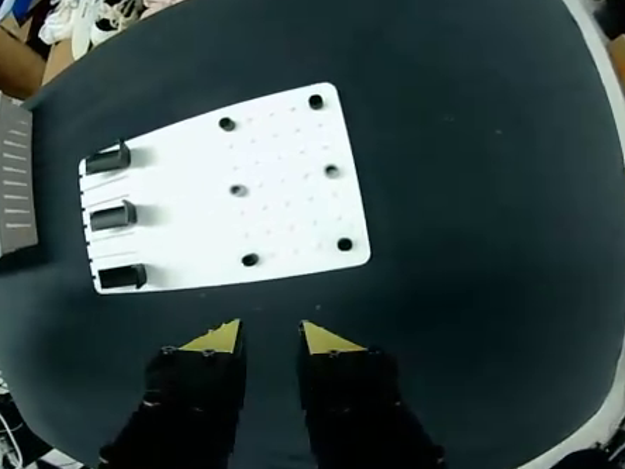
pixel (328, 7) ↔ pixel (142, 4) distance (millimeters):
571
depth at pixel (110, 314) (millimeters):
282
camera proximity pixel (142, 4) vs pixel (417, 61):
pixel (417, 61)
d(the board @ (280, 148), pixel (110, 314)) (millimeters):
273
the board @ (280, 148) depth value (millimeters):
244
pixel (403, 123) observed depth (millimeters):
241
